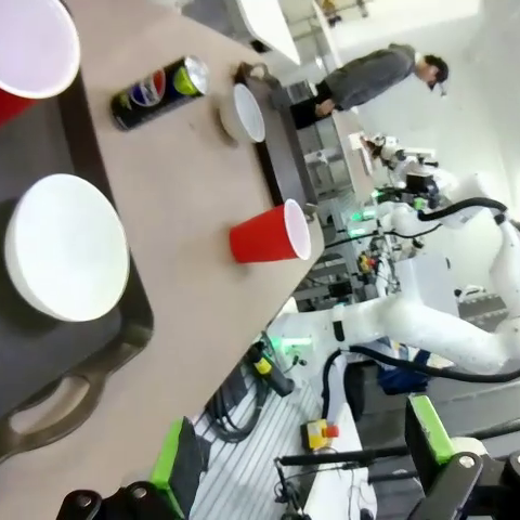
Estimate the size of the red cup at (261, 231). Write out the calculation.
Real size ≈ 13.4 cm
Opposite edges: (230, 233), (308, 229)
Apparent size = √((308 − 230)² + (233 − 229)²) = 78 px
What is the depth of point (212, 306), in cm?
56.7
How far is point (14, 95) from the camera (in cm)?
17.9
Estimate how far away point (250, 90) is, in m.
0.820
